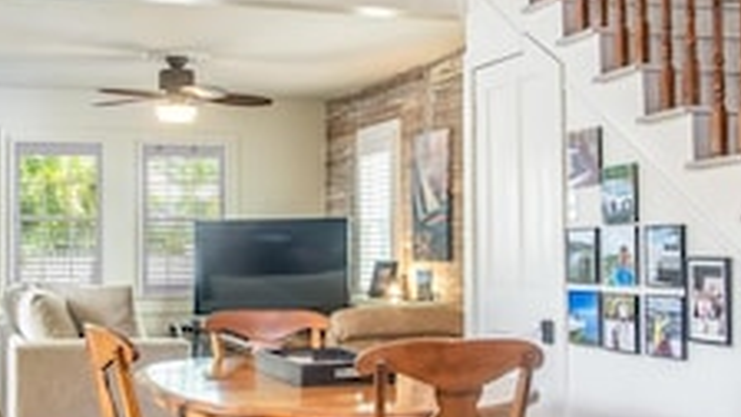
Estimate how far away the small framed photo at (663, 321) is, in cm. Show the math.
Edges: (664, 291), (664, 359)
Real size: about 22.5 cm
Size in the image = 359 - 291 = 68 px
Focal length: about 1110 px
Depth = focal length * real size / size in the image = 1110 * 22.5 / 68 = 367.3 cm
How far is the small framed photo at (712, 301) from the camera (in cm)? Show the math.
Edges: (711, 256), (710, 346)
Real size: about 27.9 cm
Size in the image = sqrt((711 - 710)^2 + (346 - 256)^2) = 90 px
Depth = focal length * real size / size in the image = 1110 * 27.9 / 90 = 344.1 cm
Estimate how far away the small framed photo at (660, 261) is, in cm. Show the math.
Edges: (663, 223), (663, 289)
Real size: about 21.7 cm
Size in the image = 289 - 223 = 66 px
Depth = focal length * real size / size in the image = 1110 * 21.7 / 66 = 365.0 cm
